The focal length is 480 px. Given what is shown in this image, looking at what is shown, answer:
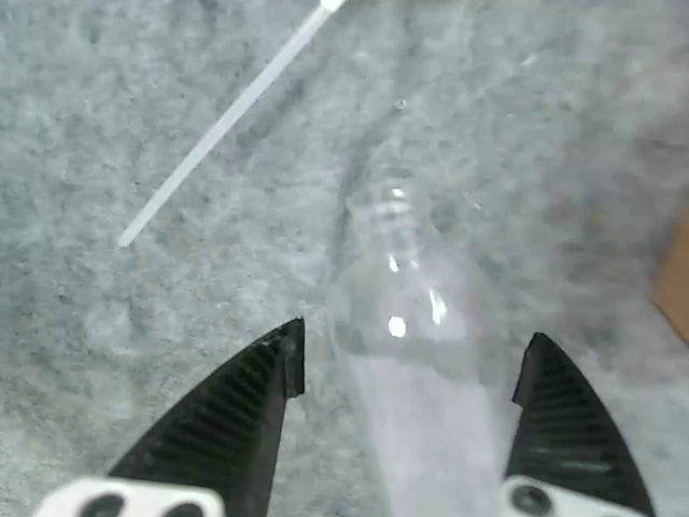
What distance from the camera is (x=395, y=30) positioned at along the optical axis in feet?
0.402

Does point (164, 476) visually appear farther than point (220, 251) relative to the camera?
No

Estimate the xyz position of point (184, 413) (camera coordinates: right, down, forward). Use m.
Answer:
(-0.034, 0.030, 0.096)

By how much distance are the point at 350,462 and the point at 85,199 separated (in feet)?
0.423

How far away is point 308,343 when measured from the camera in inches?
6.37

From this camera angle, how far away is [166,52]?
127 mm

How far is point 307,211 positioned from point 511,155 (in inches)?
2.36

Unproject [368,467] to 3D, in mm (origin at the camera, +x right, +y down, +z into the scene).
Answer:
(5, 79, 185)

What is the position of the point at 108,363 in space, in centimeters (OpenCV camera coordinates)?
(-8.6, 3.6, 17.0)

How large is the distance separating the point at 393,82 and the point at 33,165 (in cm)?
10.6

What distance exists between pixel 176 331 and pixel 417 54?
0.376 ft

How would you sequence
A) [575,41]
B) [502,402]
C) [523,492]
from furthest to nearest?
[502,402], [575,41], [523,492]

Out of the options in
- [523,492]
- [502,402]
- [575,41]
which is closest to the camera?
[523,492]

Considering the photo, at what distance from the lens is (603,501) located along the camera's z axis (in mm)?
75

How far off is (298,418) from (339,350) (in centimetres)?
3.7

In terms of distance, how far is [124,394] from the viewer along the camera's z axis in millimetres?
176

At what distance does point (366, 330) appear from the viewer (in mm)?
149

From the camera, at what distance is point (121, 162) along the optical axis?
0.458 ft

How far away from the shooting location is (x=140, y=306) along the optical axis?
6.29 inches

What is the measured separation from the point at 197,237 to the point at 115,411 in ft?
0.265

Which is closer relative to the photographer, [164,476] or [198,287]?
[164,476]

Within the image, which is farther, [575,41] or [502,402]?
[502,402]

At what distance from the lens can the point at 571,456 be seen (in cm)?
8.4
